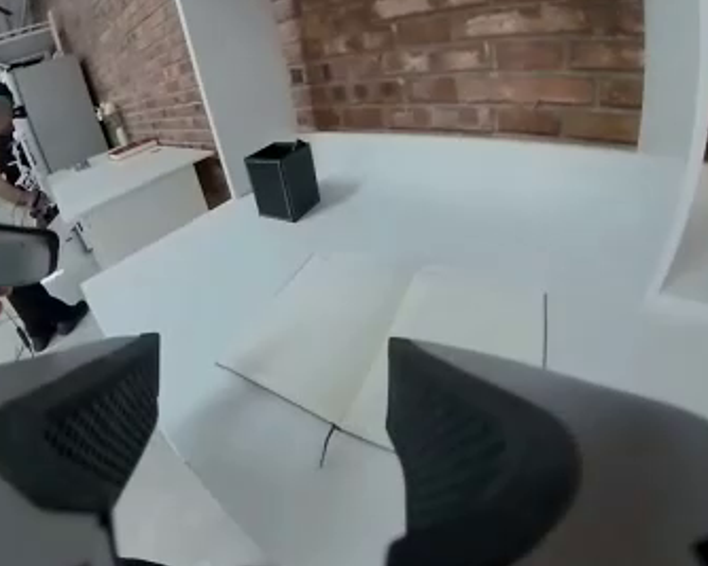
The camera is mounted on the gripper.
[request] Not the pixel distance, the real one: how far is the spot at pixel (170, 94) from the spot at pixel (482, 221), in m? Leave out the unit.
[reply] 1.360
[request] Measure how far the spot at pixel (484, 276) and the spot at pixel (331, 34) are from each other. In m, please. Leave out the unit.
[reply] 0.611
[request] Next: the spot at pixel (550, 295) or the spot at pixel (482, 221), which is closer to the camera?
[reply] spot at pixel (550, 295)
